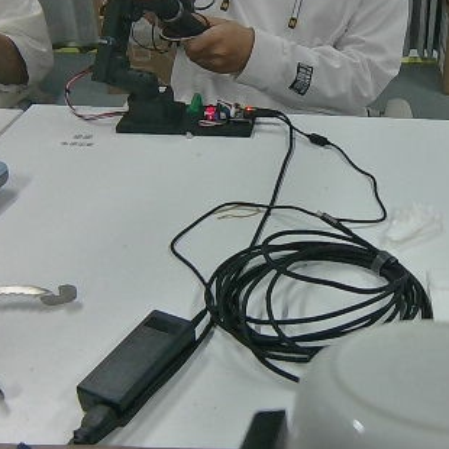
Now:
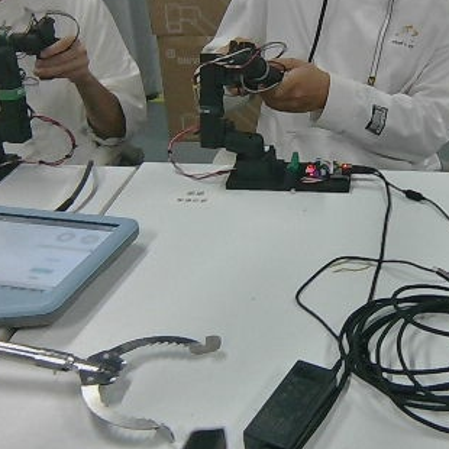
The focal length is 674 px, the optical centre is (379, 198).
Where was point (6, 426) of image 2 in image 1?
out of view
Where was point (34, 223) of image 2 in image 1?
out of view
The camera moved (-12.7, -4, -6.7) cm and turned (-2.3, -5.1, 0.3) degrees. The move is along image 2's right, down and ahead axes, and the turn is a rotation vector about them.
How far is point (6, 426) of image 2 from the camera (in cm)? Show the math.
Match in image 1: out of view, so can't triangulate
Depth by eye: about 56.0 cm
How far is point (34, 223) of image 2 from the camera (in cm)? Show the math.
Match in image 1: out of view, so can't triangulate
Depth by eye: about 86.5 cm
